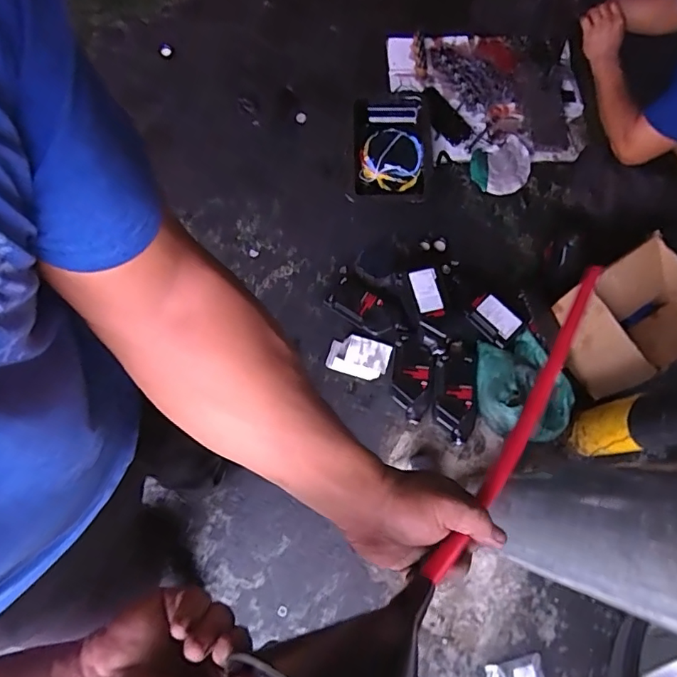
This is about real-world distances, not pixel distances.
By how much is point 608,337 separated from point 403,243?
61.9 centimetres

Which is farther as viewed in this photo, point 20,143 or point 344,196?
point 344,196

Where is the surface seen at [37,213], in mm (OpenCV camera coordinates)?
(-138, -58, 236)

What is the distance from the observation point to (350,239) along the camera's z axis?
148.2 cm

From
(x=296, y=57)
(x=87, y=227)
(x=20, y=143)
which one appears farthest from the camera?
(x=296, y=57)

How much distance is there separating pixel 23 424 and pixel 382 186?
136.3 centimetres

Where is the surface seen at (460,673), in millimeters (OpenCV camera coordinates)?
(281, 763, 1157)

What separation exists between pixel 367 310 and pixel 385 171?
1.494 ft

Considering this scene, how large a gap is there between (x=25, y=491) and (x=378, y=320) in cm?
109.9

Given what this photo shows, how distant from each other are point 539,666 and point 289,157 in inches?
59.98

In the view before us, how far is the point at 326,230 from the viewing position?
1.484 m

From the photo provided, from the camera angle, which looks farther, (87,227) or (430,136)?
(430,136)

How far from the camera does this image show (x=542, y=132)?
5.265 feet

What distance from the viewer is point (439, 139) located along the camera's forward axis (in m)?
1.533

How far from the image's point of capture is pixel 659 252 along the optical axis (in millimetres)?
1113

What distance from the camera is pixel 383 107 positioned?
1.549 metres

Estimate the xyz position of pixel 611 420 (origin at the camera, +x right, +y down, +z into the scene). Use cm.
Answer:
(60.3, 17.8, 108.2)

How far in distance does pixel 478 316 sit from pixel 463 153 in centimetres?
54.2

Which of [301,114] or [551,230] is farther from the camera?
[301,114]

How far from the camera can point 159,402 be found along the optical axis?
14.41 inches

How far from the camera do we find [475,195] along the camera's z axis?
1.519 metres

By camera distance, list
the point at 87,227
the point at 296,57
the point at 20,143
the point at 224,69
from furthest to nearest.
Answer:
the point at 296,57 → the point at 224,69 → the point at 87,227 → the point at 20,143

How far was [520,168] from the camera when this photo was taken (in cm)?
151.7
